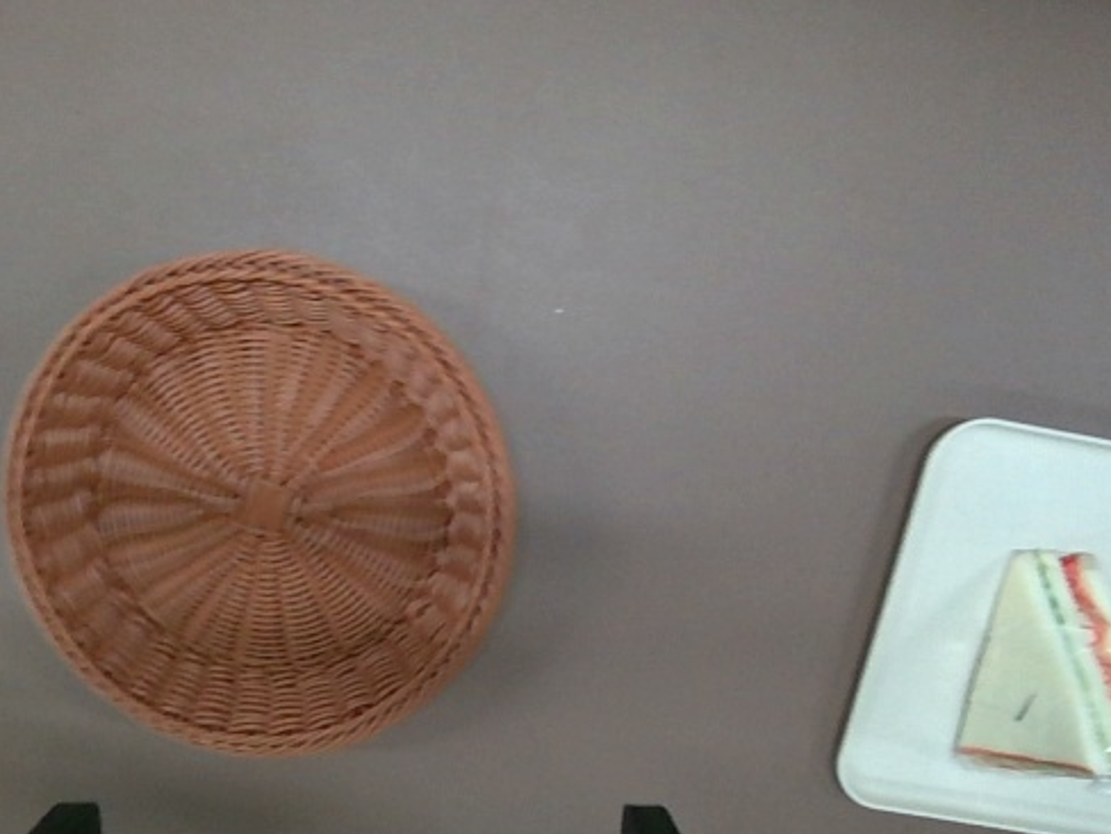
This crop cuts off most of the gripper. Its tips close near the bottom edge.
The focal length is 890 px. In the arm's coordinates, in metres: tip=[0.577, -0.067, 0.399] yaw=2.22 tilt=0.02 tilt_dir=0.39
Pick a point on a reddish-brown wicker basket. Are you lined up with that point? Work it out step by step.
Reddish-brown wicker basket: at (258, 495)
Where the gripper would land: (414, 504)
Gap right in the image ≈ -0.096 m
Gap up in the image ≈ 0.006 m
Image right, in the arm's axes = (cos(yaw), sin(yaw)) = (cos(2.22), sin(2.22)) = (-0.605, 0.797)
Image up, in the arm's axes = (-sin(yaw), cos(yaw)) = (-0.797, -0.605)
Move = gap right · image right + gap up · image up = -0.096 · (-0.605, 0.797) + 0.006 · (-0.797, -0.605) = (0.053, -0.080) m
Goal = tip + move = (0.577, -0.067) + (0.053, -0.080) = (0.630, -0.147) m
Distance to move = √(0.053² + (-0.080)²) = 0.096 m
Lined up (within 0.02 m)? 0.096 ≥ 0.02, so no
